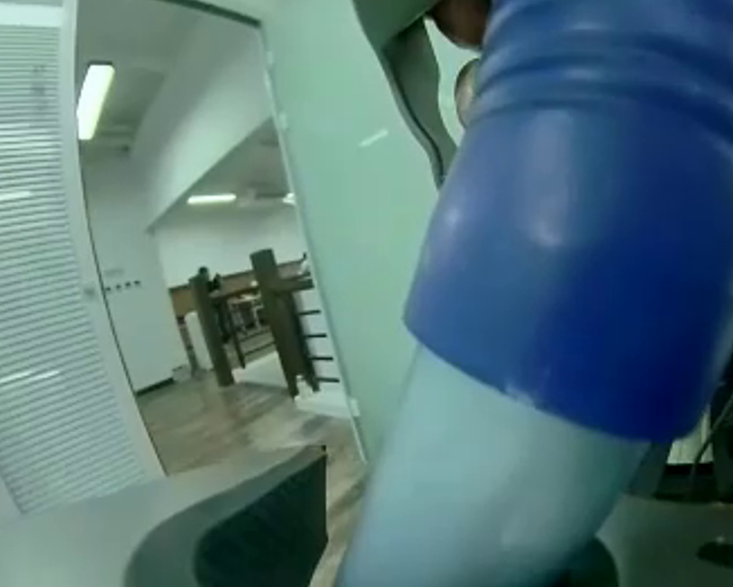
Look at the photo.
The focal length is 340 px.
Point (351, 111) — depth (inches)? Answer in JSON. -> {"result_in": 51.4}
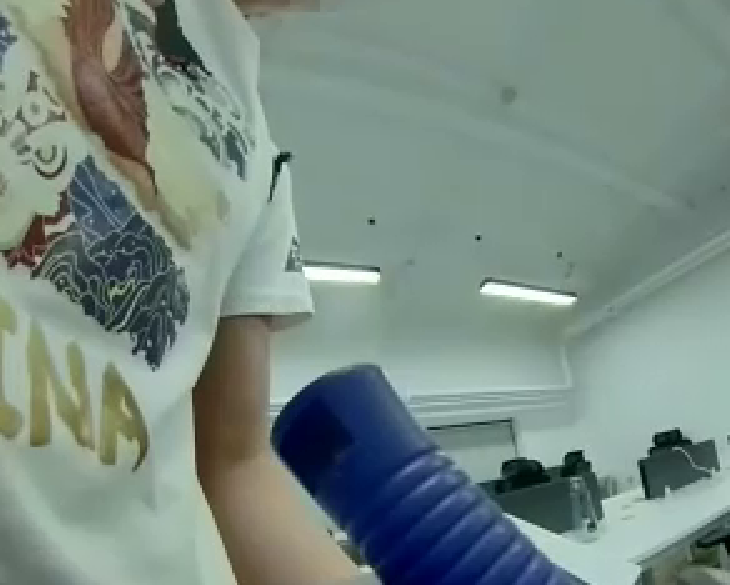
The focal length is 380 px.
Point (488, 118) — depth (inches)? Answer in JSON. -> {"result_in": 111.5}
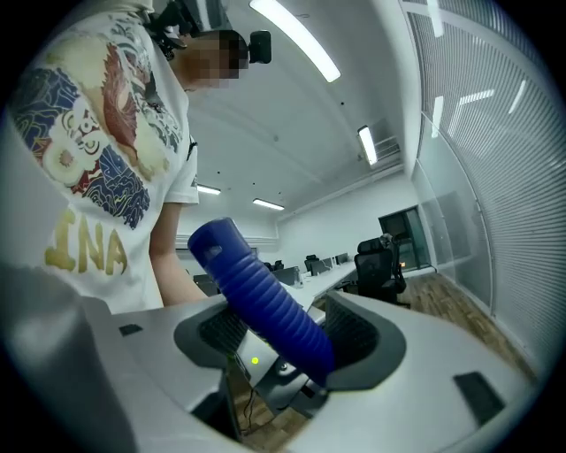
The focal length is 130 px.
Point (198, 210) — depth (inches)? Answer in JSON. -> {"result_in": 144.5}
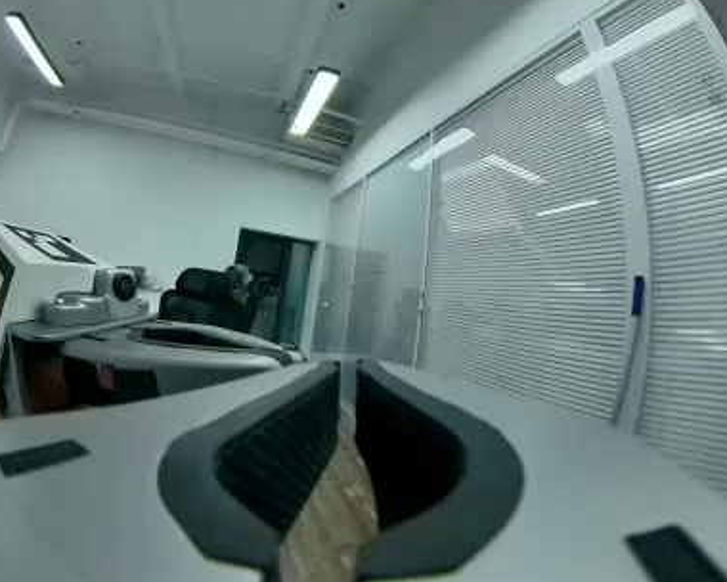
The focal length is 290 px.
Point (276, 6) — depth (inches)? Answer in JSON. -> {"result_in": 71.1}
